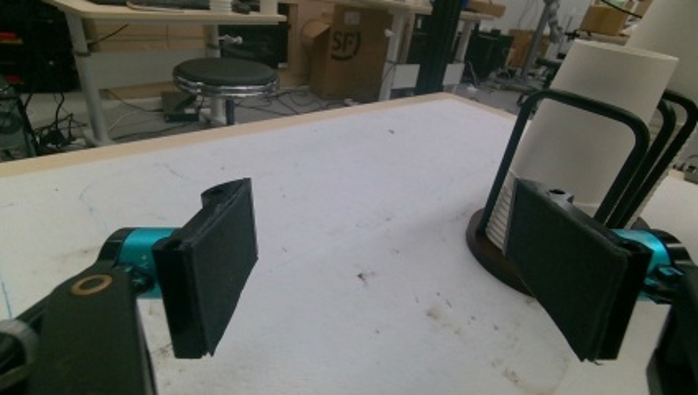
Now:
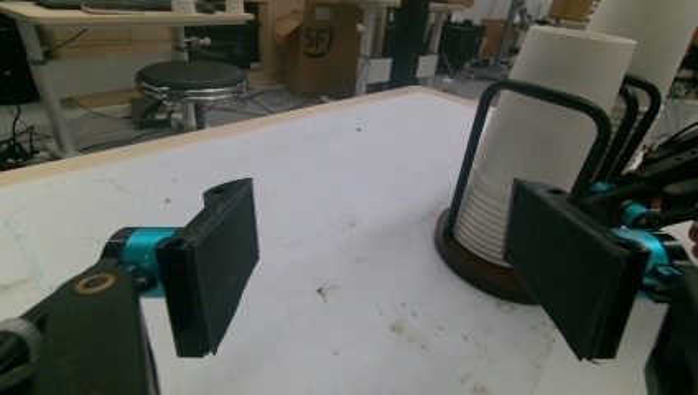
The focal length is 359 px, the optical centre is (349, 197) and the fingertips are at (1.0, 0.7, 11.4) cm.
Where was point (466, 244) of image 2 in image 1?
[498, 243]
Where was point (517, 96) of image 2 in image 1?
[558, 104]
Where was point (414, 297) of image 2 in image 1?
[448, 288]
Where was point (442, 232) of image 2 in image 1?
[474, 231]
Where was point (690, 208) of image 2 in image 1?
out of view
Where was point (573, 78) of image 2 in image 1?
[614, 90]
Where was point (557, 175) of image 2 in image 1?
[592, 181]
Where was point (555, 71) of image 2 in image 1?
[597, 82]
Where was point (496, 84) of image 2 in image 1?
[538, 93]
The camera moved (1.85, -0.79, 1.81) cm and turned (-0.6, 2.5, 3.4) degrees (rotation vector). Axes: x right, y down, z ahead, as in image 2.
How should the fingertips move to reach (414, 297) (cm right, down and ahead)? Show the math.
Same point in image 1: (448, 288)
Lens distortion: small
With the camera's turn undone = (448, 288) rotated by (0.6, -2.5, -3.4) degrees = (436, 278)
Parallax in x = 436 − 414 = 22 px
Pixels from centre = 436 − 349 = 87 px
Depth = (focal length × move right − pixels from centre × move ahead) / parallax = (359 × 1.85 − 87 × 1.81) / 22 = (664.15 − 157.47) / 22 = 506.68 / 22 = 23.0 cm
Right of the camera = (x − centre x) × depth / focal length = (414 − 349) × 23.0 / 359 = 4.2 cm
Down from the camera = (y − centre y) × depth / focal length = (297 − 197) × 23.0 / 359 = 6.4 cm
Offset = (right, down, depth) − fingertips = (4.2, 6.4, 23.0) − (1.0, 0.7, 11.4) = (3.2, 5.7, 11.6) cm
Between the fingers? no
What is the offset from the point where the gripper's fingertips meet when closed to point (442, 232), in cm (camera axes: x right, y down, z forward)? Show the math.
Same point in image 1: (474, 231)
Lens distortion: small, but there's too little parallax to triangulate reliably
Depth by eye ≈ 26.8 cm
Right of the camera = (x − centre x) × depth / focal length = (442 − 349) × 26.8 / 359 = 6.9 cm
Down from the camera = (y − centre y) × depth / focal length = (232 − 197) × 26.8 / 359 = 2.6 cm
Offset = (right, down, depth) − fingertips = (6.9, 2.6, 26.8) − (1.0, 0.7, 11.4) = (5.9, 1.9, 15.4) cm
Between the fingers? no
